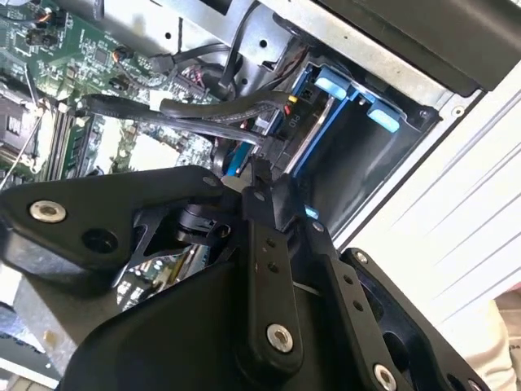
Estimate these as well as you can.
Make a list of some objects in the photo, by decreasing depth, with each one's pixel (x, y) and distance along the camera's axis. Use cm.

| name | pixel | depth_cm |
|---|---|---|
| green circuit board | [67, 58] | 30.8 |
| black sleeved cable | [120, 66] | 30.2 |
| black sleeved cable | [195, 53] | 27.5 |
| black sleeved cable | [229, 73] | 22.1 |
| black sleeved cable | [270, 85] | 21.6 |
| black sleeved cable | [254, 112] | 16.5 |
| blue drive bracket | [340, 88] | 15.5 |

